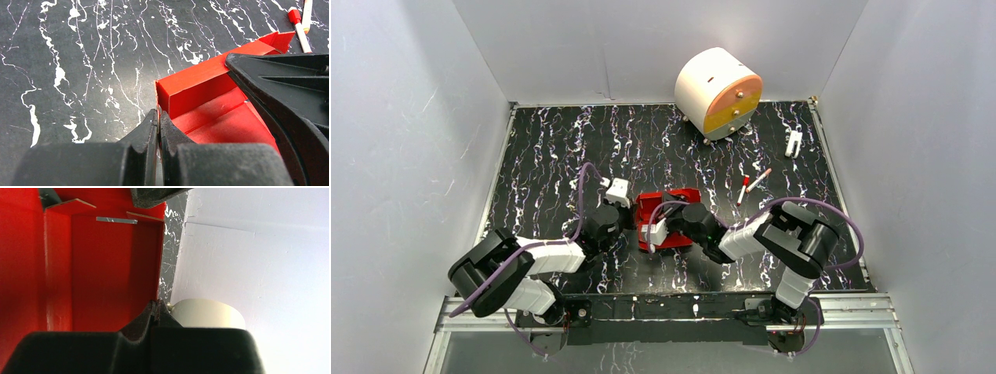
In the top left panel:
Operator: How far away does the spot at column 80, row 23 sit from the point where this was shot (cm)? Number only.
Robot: 25.1
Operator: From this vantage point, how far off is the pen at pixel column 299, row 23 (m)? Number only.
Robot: 0.318
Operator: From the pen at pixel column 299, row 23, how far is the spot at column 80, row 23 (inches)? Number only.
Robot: 15.5
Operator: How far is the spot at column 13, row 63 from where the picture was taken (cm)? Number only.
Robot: 21.1
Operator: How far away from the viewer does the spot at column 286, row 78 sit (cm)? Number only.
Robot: 12.8
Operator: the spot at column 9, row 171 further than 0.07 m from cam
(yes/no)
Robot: yes
